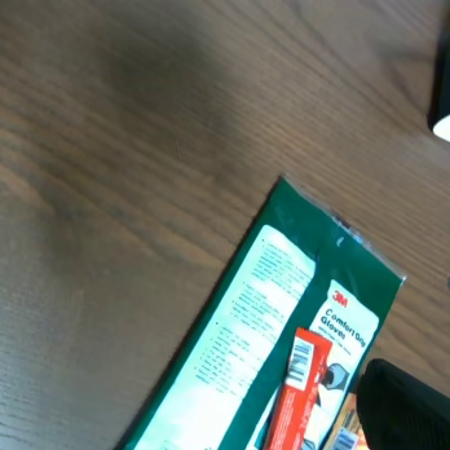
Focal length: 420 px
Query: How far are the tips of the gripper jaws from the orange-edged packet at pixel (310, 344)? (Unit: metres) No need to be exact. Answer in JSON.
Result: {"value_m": 0.23}
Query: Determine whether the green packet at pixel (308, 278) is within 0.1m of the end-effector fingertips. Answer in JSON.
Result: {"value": false}
